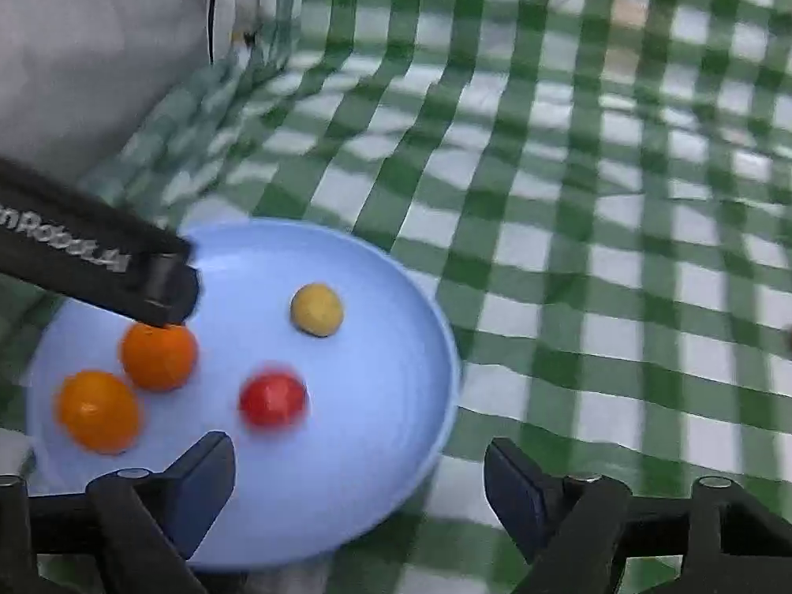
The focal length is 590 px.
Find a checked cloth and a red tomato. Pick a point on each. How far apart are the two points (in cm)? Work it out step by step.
Checked cloth: at (643, 61), depth: about 47.0 cm
Red tomato: at (275, 400), depth: about 23.9 cm
Difference in the image plane: about 39.8 cm
Depth difference = 47.0 - 23.9 = 23.1 cm
Distance = sqrt(difference in the image plane^2 + depth difference^2) = sqrt(39.8^2 + 23.1^2) = 46.0 cm
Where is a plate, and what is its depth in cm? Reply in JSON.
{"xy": [315, 486], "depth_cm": 23.2}
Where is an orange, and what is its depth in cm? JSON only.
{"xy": [99, 411], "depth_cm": 22.6}
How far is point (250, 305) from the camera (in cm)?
30.2
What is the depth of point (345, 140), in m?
0.41
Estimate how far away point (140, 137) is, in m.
0.38
